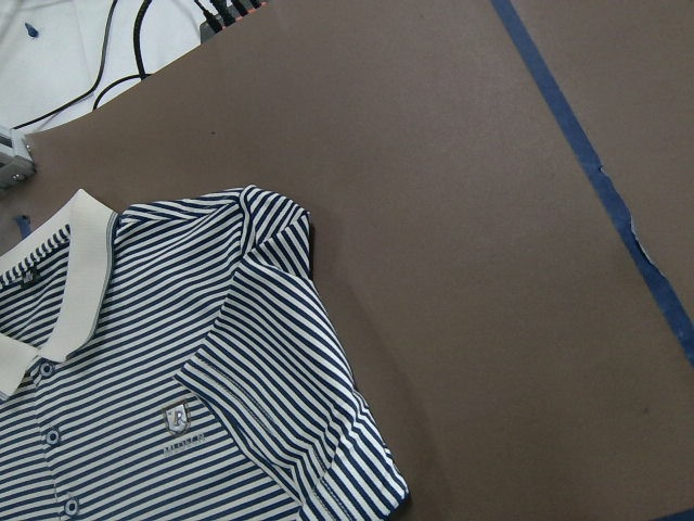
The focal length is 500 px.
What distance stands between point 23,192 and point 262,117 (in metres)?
0.224

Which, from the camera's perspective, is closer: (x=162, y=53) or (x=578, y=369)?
(x=578, y=369)

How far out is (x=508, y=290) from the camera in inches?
11.20

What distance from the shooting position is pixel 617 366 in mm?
260

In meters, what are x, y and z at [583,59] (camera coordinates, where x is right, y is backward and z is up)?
(0.139, -0.296, 0.118)

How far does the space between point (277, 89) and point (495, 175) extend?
6.64 inches

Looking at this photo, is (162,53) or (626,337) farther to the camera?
(162,53)

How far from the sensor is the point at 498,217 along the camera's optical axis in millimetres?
294

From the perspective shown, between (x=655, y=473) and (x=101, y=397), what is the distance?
34.5cm

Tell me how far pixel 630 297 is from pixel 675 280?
0.076ft

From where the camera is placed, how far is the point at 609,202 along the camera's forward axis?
0.908ft

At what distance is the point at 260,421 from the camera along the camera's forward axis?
1.009 ft

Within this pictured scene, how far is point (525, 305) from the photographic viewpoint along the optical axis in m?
0.280

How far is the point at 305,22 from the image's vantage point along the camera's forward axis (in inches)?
14.37

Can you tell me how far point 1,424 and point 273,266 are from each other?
0.844 ft

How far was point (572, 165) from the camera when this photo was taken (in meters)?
0.287

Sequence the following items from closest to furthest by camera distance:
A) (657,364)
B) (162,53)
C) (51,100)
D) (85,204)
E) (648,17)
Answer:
1. (657,364)
2. (648,17)
3. (85,204)
4. (162,53)
5. (51,100)

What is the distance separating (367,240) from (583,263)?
126 millimetres

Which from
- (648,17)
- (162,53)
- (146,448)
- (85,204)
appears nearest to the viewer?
(648,17)

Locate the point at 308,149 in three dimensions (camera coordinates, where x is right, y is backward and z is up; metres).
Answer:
(-0.027, -0.344, 0.075)

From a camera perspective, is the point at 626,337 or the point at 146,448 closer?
the point at 626,337

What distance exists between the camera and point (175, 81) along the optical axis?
394 mm

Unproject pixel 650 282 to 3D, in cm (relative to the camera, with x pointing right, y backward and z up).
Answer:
(15.8, -26.3, -1.3)
